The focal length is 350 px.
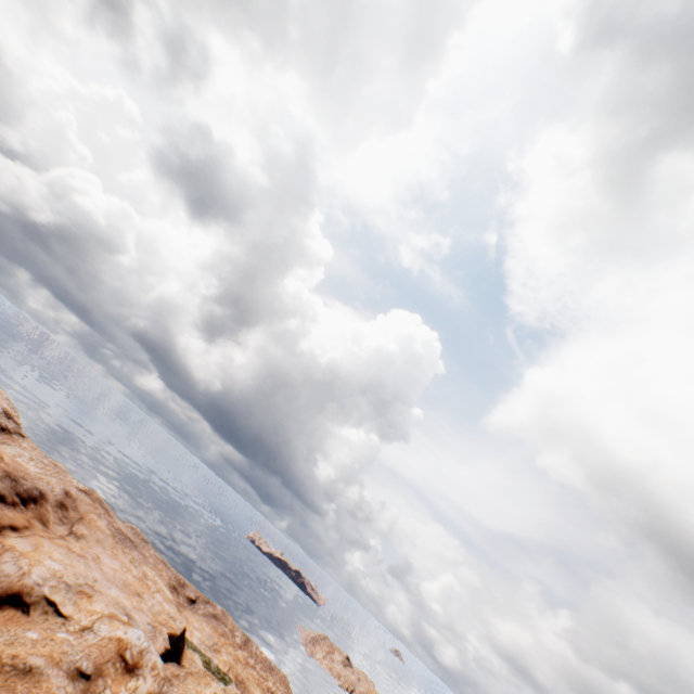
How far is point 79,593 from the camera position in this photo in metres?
21.9

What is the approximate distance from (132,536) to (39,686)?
927 inches

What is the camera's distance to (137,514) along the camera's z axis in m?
78.1

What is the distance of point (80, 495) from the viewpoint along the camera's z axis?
30.1 metres

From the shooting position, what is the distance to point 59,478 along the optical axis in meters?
28.8

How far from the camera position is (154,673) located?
775 inches

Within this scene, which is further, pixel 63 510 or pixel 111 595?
pixel 63 510

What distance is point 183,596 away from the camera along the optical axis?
127 feet

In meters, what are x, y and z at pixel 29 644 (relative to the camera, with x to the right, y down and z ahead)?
(-15.00, 14.07, 16.41)

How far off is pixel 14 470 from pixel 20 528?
398 centimetres

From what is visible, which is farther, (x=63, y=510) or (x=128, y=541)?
(x=128, y=541)

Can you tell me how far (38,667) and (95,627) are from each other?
18.0ft

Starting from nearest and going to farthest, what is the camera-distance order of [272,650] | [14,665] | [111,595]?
[14,665], [111,595], [272,650]

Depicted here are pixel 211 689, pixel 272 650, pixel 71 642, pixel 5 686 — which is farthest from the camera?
pixel 272 650

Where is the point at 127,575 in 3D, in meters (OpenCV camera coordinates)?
(-17.94, 18.64, 28.34)

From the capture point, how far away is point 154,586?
31.2 metres

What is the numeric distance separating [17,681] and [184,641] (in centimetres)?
1823

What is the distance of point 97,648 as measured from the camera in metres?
18.8

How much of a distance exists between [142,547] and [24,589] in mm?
19234

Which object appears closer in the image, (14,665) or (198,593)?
(14,665)

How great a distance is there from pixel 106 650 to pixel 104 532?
45.1 feet

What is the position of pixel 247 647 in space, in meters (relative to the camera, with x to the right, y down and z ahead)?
(-11.87, 35.99, 41.50)

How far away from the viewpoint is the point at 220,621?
133 ft
